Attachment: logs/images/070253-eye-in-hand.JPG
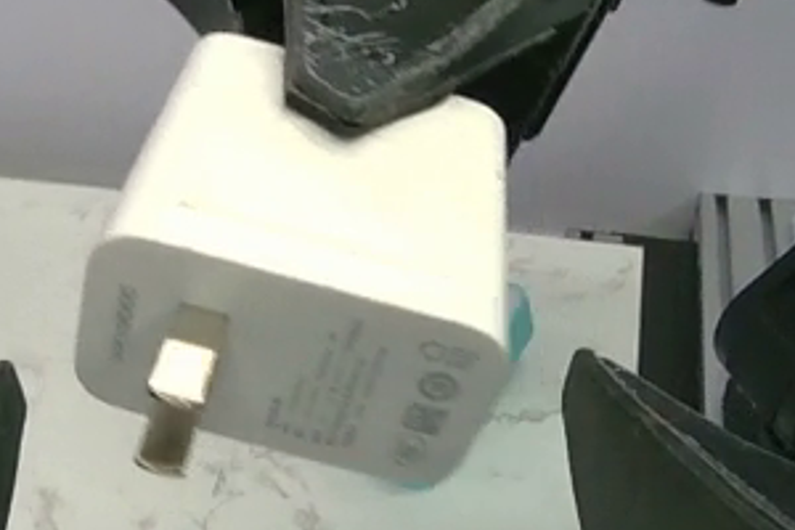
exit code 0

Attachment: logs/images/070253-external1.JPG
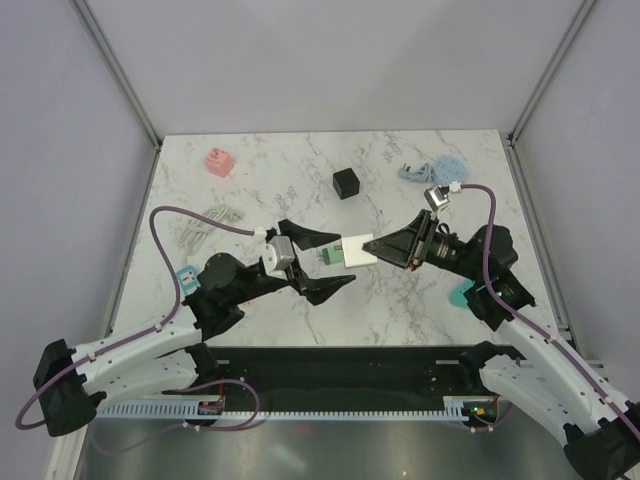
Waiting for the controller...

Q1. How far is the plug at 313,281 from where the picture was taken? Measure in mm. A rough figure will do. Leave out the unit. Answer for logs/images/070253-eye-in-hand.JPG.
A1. 129

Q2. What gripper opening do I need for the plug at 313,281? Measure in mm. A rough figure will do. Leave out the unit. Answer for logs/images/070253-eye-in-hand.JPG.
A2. 52

